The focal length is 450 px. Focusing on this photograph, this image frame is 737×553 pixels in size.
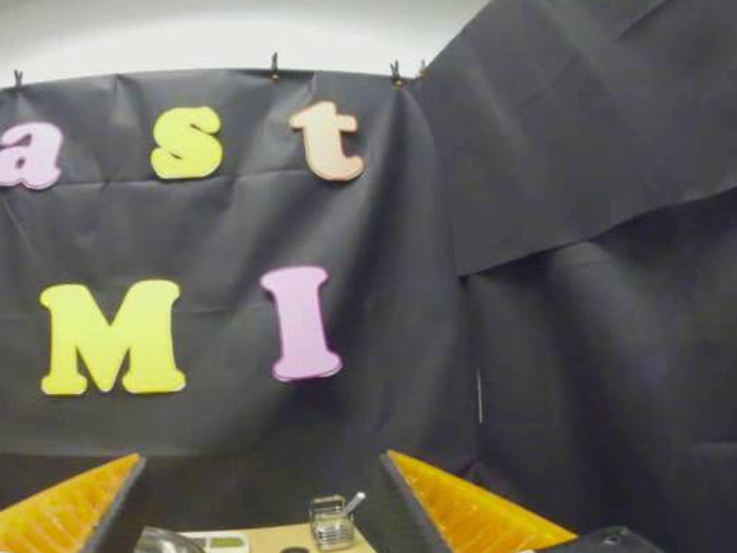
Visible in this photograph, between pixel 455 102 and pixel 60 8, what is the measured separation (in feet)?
7.12

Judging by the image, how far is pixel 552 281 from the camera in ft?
2.81

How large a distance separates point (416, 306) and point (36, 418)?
1.00m

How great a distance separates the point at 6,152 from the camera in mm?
935

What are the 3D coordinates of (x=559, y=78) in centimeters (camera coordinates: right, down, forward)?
(43.2, -46.3, 79.3)

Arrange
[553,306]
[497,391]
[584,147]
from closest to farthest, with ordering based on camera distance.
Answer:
[584,147] < [553,306] < [497,391]

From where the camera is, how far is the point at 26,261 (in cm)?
88.5

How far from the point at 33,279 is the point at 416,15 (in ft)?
8.02

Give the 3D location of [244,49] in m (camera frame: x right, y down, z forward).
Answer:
(-0.387, -0.922, 1.346)

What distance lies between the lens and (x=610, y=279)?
71.6 cm

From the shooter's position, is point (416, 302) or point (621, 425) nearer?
point (621, 425)

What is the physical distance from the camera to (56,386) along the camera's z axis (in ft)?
2.72

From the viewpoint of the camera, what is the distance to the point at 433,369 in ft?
3.55

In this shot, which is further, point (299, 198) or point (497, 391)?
point (299, 198)

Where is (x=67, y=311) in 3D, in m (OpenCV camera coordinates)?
(-0.718, 0.096, 0.894)

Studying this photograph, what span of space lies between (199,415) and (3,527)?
95.0 centimetres

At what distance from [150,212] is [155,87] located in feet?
1.69

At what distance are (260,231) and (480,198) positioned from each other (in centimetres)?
56.6

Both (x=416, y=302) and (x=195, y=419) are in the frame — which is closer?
(x=195, y=419)

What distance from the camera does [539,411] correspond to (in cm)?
86.7

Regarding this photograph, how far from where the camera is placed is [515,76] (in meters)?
0.93

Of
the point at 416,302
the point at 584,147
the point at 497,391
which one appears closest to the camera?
the point at 584,147

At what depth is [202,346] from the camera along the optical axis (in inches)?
38.68
